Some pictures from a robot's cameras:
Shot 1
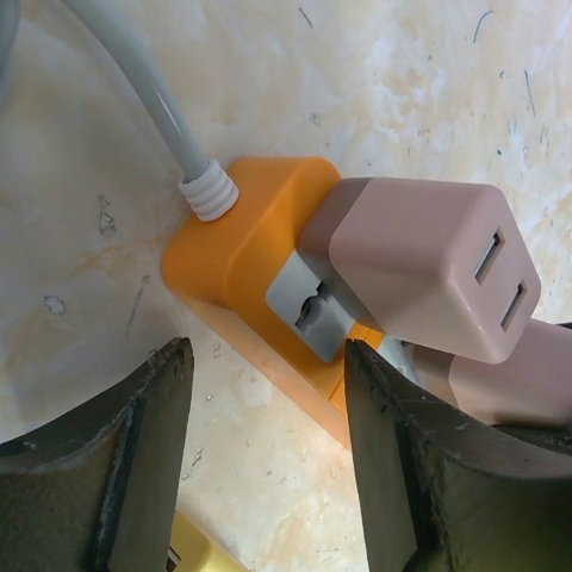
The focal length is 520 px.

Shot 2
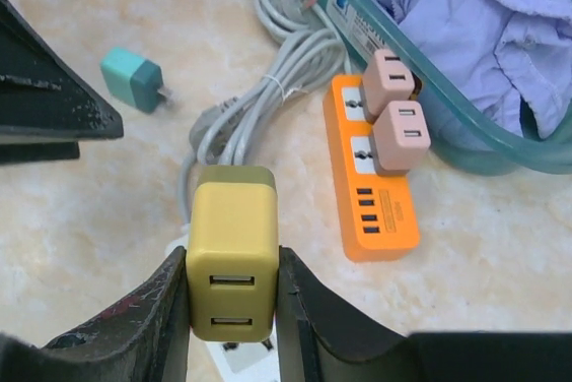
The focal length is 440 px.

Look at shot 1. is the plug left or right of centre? right
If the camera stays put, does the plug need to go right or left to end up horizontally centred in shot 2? right
